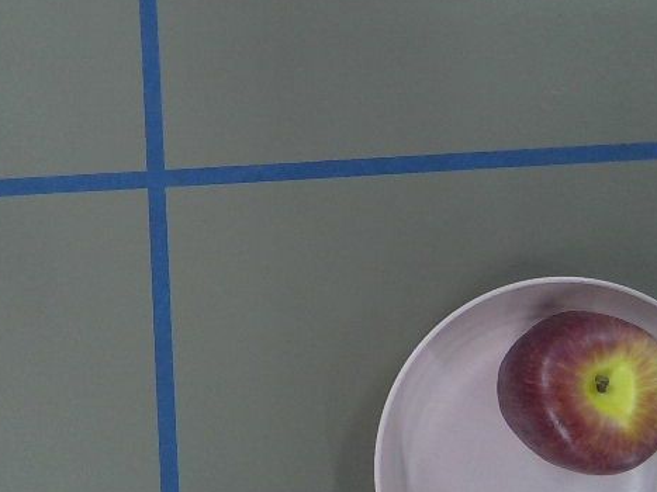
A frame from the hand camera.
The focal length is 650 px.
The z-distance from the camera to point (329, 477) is 0.360 m.
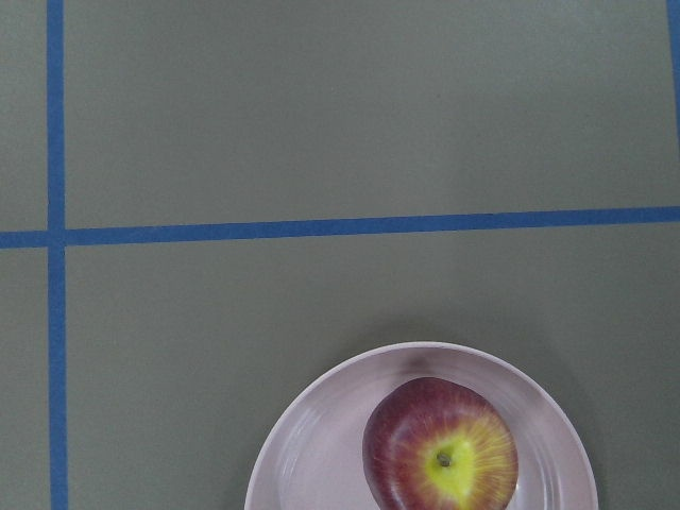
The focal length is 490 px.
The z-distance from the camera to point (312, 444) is 0.291 m.
